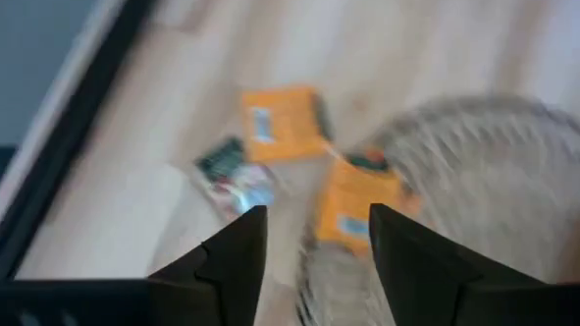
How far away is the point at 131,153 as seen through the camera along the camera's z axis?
27.2cm

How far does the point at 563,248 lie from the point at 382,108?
212 millimetres

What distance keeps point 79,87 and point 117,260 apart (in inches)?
5.78

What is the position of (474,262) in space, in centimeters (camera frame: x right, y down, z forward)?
(3.8, 2.1, 6.5)

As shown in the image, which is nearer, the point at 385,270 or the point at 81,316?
the point at 81,316

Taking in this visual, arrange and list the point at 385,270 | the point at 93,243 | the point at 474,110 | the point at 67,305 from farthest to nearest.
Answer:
the point at 474,110 → the point at 93,243 → the point at 385,270 → the point at 67,305

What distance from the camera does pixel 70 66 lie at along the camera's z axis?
0.267 metres

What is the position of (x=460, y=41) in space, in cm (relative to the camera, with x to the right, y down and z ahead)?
(16.8, -12.0, 31.1)

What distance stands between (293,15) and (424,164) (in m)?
0.185

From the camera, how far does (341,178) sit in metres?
0.268

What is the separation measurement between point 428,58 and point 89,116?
12.28 inches

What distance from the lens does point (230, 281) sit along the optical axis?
0.064m

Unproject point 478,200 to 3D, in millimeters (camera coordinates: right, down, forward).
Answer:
(174, 35, 290)

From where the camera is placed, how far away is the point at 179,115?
0.920ft

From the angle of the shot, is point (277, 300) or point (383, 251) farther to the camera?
point (277, 300)

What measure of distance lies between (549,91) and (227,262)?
14.85 inches

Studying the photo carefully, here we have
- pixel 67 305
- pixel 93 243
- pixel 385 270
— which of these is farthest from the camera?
pixel 93 243

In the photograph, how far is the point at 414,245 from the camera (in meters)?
0.074

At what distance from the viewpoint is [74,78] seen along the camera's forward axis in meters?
0.262

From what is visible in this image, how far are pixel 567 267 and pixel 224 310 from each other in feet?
1.154

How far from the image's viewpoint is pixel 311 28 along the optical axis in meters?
0.301

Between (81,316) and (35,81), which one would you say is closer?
(81,316)

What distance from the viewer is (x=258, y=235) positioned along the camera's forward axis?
0.291 feet
